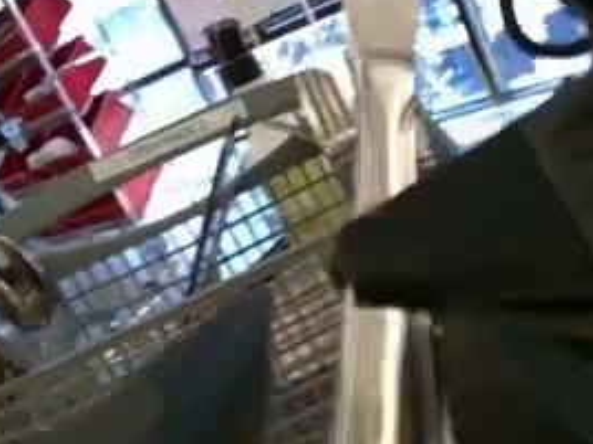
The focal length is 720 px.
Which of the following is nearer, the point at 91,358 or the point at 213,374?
the point at 213,374

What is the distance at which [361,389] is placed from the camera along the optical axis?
0.113m

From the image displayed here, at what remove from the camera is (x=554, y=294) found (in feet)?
0.398

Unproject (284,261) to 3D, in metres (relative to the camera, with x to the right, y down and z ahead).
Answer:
(-0.006, 0.020, 0.370)

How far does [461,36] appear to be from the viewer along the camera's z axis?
3.106m

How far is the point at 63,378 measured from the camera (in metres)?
0.385

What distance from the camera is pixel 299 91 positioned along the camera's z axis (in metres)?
0.417

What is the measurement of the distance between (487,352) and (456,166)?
0.153 feet

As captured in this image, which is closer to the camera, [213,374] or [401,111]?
[213,374]

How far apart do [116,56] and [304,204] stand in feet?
11.220

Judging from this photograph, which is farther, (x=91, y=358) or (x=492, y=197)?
(x=91, y=358)

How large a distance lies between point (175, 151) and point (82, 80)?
3.221 metres

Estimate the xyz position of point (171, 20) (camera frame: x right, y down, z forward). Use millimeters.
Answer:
(-630, -1015, 3577)

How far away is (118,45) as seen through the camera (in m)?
3.658

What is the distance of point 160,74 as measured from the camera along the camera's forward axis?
366.9 centimetres

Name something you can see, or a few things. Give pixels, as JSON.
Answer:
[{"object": "basket", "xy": [133, 303]}]

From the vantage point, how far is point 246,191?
423mm

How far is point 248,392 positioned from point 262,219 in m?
0.349
